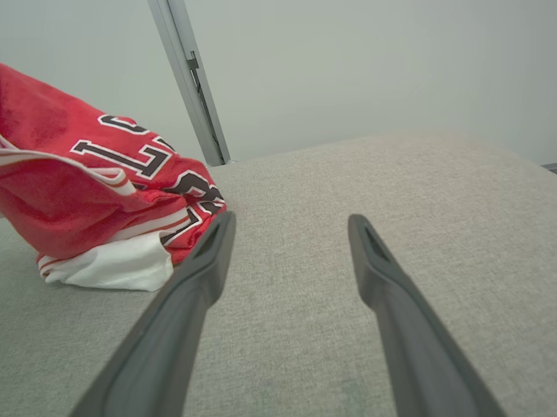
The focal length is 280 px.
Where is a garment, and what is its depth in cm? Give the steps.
Position in the image: (111, 203)
Endpoints: (27, 241), (86, 104)
Size in the image = √((86 - 27)² + (241 - 104)²) = 149 px
Real size ≈ 11.2 cm
Distance = focal length · real size / size in the image = 280 · 11.2 / 149 = 21.0 cm
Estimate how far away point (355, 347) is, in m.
0.17
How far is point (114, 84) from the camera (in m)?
0.61
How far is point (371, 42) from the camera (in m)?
0.60
